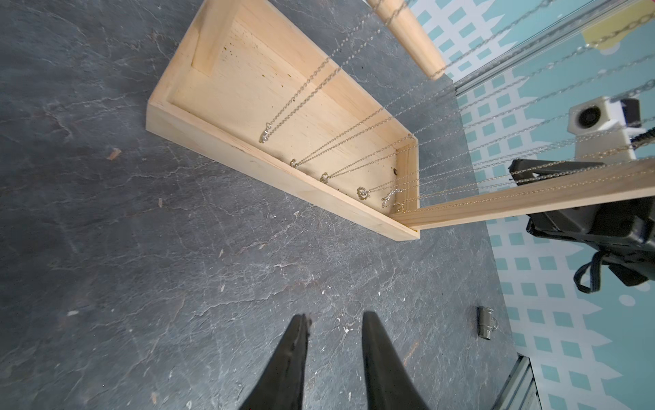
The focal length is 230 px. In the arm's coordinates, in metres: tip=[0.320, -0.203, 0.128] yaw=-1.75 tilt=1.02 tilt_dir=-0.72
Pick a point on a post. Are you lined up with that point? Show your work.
Post: pixel (219, 13)
Going straight down, the gripper lands at: (236, 310)
Error right in the image ≈ -0.059 m
Error up in the image ≈ 0.185 m
Image right, in the arm's axes = (cos(yaw), sin(yaw)) = (cos(-1.75), sin(-1.75)) = (-0.178, -0.984)
Image up, in the arm's axes = (-sin(yaw), cos(yaw)) = (0.984, -0.178)
Move = error right × image right + error up × image up = -0.059 × (-0.178, -0.984) + 0.185 × (0.984, -0.178) = (0.193, 0.025) m
New position = tip + move = (0.320, -0.203) + (0.193, 0.025) = (0.513, -0.178) m
Distance to move = √(0.193² + 0.025²) = 0.195 m
Lined up (within 0.02 m)? 0.195 ≥ 0.02, so no
